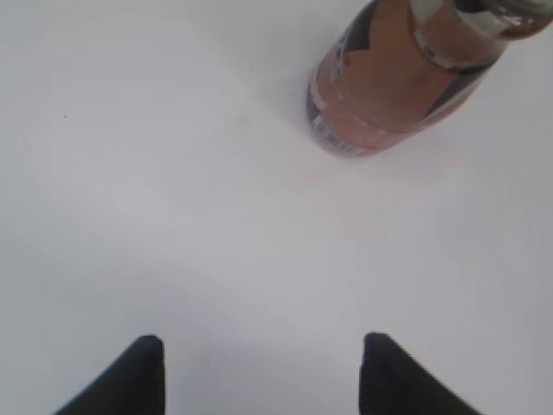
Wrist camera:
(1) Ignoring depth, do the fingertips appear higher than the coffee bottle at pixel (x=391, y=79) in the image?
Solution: No.
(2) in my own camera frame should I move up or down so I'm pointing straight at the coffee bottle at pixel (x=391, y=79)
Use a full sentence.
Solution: In the camera picture, the jaws need to travel toward the coffee bottle at pixel (x=391, y=79) by going up.
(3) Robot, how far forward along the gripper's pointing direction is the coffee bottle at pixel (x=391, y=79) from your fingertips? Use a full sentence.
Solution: Moving straight along its axis, the tool tip reaches the level of the coffee bottle at pixel (x=391, y=79) after 0.098 m.
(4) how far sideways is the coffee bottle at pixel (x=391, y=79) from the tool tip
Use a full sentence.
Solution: The left-right offset of the coffee bottle at pixel (x=391, y=79) with respect to the end effector is 0.047 m to the right.
